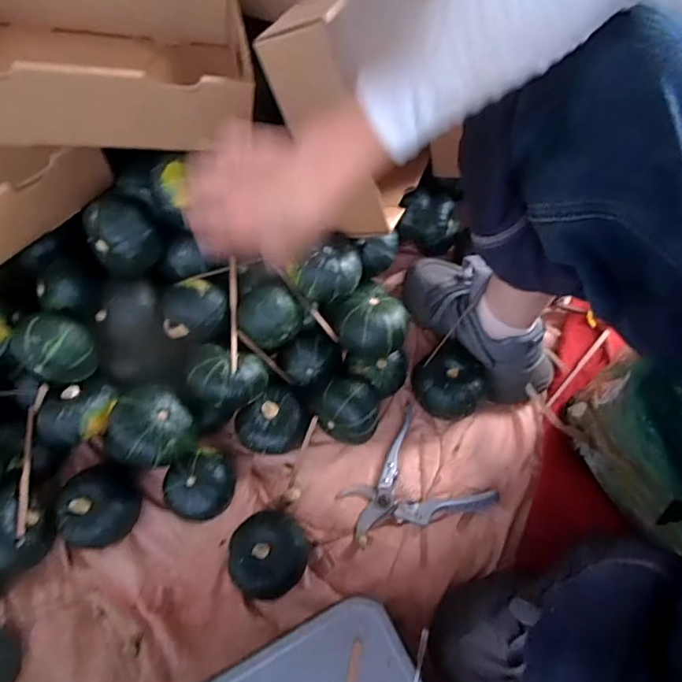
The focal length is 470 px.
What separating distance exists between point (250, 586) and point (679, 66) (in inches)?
23.27

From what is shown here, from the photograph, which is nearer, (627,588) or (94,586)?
(627,588)

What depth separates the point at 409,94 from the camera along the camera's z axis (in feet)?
0.952

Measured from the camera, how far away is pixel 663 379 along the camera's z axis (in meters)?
0.481

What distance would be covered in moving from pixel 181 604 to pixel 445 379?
421 mm

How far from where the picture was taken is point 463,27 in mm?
261

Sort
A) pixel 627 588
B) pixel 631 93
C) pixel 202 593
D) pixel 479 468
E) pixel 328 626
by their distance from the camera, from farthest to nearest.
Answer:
pixel 479 468 > pixel 202 593 > pixel 328 626 > pixel 627 588 > pixel 631 93

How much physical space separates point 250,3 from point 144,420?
2.104ft

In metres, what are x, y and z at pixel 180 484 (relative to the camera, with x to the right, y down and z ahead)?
(-0.193, 0.173, 0.565)

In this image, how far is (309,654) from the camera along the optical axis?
17.57 inches

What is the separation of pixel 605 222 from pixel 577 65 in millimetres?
110

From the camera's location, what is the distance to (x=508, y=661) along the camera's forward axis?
468mm

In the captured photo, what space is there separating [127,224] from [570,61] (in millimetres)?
468

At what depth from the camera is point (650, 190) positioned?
32.2 centimetres

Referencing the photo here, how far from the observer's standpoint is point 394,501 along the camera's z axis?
1.992 ft

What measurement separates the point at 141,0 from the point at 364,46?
36.5 centimetres

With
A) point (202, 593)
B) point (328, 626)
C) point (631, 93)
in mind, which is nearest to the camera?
point (631, 93)

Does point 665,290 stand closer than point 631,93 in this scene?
No

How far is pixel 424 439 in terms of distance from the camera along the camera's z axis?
648mm

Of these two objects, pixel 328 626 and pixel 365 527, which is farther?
pixel 365 527

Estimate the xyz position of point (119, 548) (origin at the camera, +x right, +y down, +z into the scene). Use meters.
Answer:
(-0.274, 0.256, 0.582)

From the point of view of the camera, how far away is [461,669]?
18.94 inches

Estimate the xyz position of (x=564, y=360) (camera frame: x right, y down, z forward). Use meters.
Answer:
(0.321, 0.028, 0.677)
